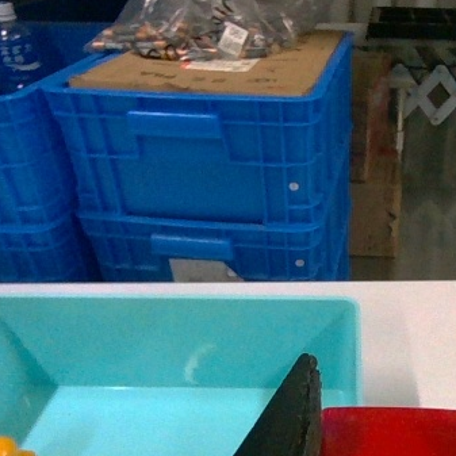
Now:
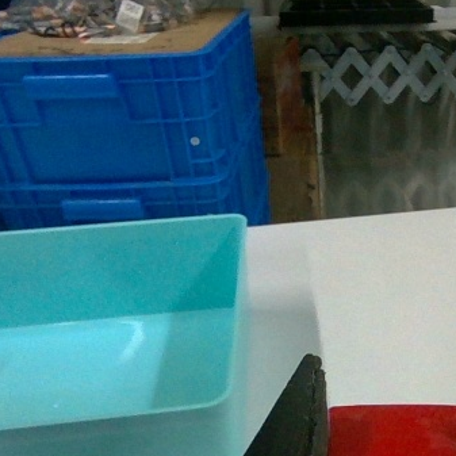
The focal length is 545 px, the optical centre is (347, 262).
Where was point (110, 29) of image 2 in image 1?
[212, 52]
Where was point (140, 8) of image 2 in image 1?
[244, 33]
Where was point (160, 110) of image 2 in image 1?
[262, 153]
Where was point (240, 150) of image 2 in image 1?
[333, 189]
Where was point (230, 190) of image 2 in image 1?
[322, 234]
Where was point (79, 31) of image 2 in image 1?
[181, 54]
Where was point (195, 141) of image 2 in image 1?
[294, 186]
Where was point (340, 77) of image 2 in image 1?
[426, 95]
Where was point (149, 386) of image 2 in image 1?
out of view
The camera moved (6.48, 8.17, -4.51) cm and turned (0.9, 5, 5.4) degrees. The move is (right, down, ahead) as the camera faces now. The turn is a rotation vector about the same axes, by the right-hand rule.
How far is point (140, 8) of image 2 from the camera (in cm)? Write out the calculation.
Match in image 1: (244, 33)
Lens distortion: small
Without the rotation = (244, 33) rotated by (-0.9, -5, -5.4) degrees = (173, 51)
Parallax in y = 51 - 8 = 43 px
Pixels from centre = 51 - 262 = -211 px
Depth = (focal length * move down - pixels from centre * move ahead) / parallax = (545 * 8.17 - (-211) * (-4.51)) / 43 = (4452.65 - 951.61) / 43 = 3501.04 / 43 = 81.4 cm
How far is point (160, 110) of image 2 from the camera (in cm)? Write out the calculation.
Match in image 1: (262, 153)
Lens distortion: small
Without the rotation = (262, 153) rotated by (-0.9, -5, -5.4) degrees = (203, 171)
Parallax in y = 171 - 110 = 61 px
Pixels from centre = 171 - 262 = -91 px
Depth = (focal length * move down - pixels from centre * move ahead) / parallax = (545 * 8.17 - (-91) * (-4.51)) / 61 = (4452.65 - 410.41) / 61 = 4042.24 / 61 = 66.3 cm
